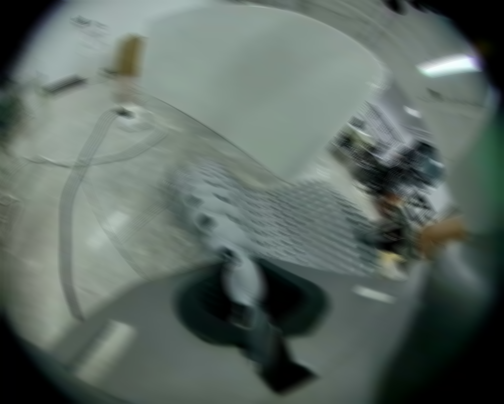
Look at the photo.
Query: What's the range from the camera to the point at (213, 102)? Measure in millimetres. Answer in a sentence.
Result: Relative to the camera, the point at (213, 102) sits at a depth of 421 mm.
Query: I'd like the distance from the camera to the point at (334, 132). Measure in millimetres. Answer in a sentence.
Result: The distance between the lens and the point at (334, 132) is 316 mm.
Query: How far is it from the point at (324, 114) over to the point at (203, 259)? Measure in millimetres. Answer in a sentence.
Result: A string stretched from the point at (324, 114) to the point at (203, 259) would measure 515 mm.
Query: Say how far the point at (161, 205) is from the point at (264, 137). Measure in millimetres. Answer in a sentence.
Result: The actual distance between the point at (161, 205) and the point at (264, 137) is close to 413 mm.
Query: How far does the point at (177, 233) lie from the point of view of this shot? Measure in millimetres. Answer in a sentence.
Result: The distance from the camera to the point at (177, 233) is 211 mm.
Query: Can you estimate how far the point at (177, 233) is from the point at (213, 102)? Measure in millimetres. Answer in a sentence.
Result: Measured point to point, the point at (213, 102) and the point at (177, 233) are 538 mm apart.
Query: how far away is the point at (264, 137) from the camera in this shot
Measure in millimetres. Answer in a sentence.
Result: Looking through the camera, the point at (264, 137) is about 432 mm away.
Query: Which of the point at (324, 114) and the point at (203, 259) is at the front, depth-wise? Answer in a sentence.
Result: Comparing the point at (324, 114) with the point at (203, 259), the nearer to the camera is the point at (203, 259).
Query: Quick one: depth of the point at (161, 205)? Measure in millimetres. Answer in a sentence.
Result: The camera is separated from the point at (161, 205) by 226 mm.
